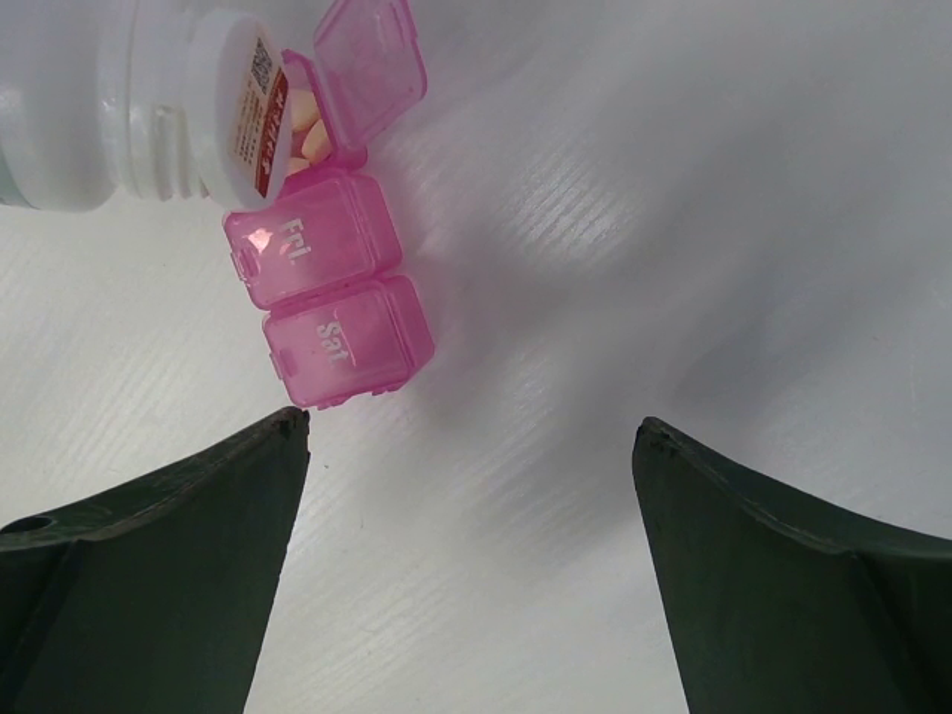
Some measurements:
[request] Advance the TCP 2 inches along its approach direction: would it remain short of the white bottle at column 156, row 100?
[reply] no
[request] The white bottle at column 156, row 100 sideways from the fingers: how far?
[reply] left: 2 inches
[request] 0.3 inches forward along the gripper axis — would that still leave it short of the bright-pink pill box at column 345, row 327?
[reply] yes
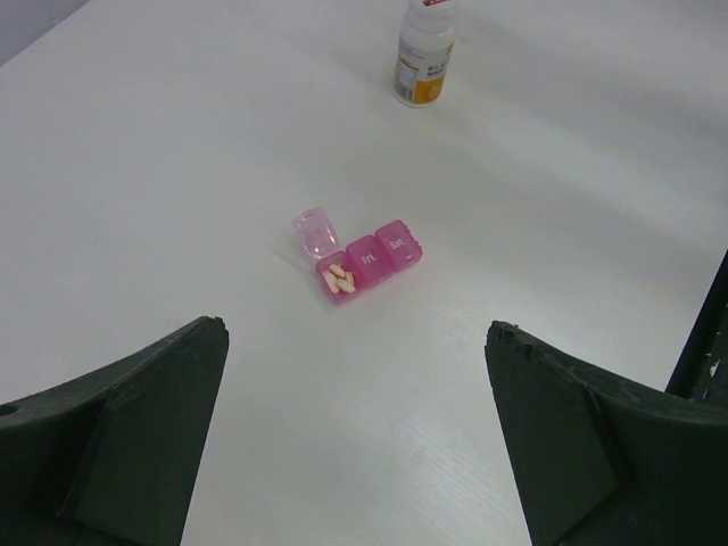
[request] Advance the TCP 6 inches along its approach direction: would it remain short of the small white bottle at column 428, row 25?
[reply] yes
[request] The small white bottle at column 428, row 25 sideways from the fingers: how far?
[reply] right: 2 inches
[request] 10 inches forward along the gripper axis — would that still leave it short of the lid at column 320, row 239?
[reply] no
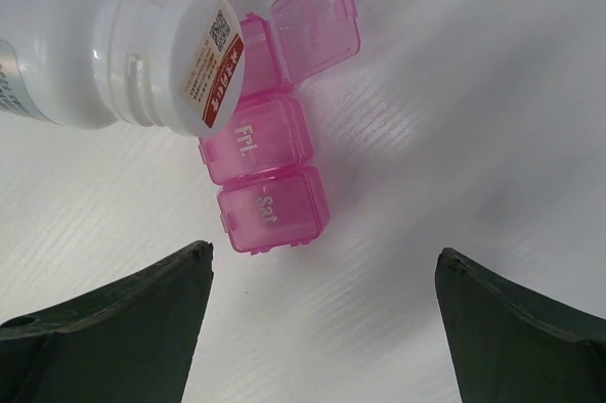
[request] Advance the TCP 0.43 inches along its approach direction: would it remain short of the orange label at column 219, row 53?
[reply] yes
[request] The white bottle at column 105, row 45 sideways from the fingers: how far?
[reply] left: 2 inches
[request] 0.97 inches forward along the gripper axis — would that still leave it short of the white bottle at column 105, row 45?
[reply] no
